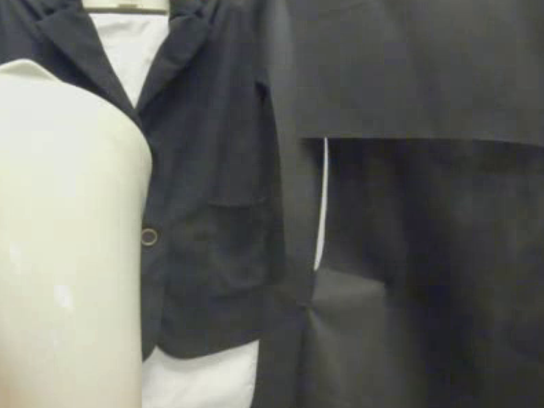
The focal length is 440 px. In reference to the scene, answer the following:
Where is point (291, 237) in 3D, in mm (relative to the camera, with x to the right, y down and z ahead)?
(54, 101, 1209)

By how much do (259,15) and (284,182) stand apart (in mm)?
571

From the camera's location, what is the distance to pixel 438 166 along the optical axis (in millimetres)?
972

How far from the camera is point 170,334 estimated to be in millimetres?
567

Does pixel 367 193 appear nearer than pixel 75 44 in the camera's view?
No

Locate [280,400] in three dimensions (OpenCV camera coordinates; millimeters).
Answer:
(70, 668, 1249)

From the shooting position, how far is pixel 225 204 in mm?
612

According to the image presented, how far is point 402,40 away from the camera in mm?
916

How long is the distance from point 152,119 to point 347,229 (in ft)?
2.525

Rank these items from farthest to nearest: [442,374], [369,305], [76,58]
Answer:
[369,305] > [442,374] > [76,58]

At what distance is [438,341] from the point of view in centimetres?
98.5

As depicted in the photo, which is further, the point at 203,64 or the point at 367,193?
the point at 367,193

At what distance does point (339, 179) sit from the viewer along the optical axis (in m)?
1.228

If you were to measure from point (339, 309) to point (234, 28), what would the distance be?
884mm

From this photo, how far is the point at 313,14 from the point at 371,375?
1.098 metres

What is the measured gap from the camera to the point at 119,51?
0.552 meters

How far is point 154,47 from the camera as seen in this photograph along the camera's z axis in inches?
22.75
